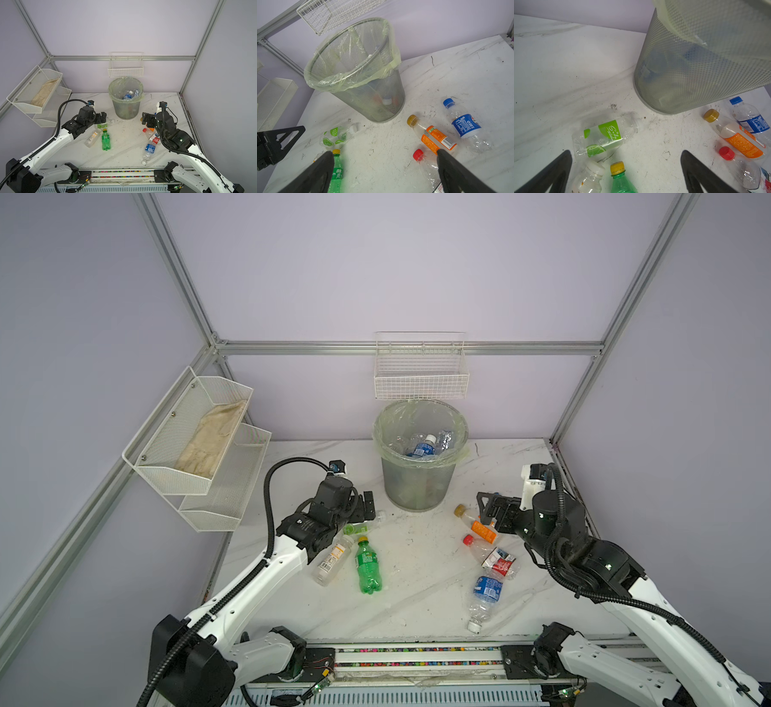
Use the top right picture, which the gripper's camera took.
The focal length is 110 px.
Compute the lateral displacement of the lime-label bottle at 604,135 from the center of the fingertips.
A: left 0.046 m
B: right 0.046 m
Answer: A
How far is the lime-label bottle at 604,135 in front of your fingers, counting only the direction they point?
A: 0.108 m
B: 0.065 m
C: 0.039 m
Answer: A
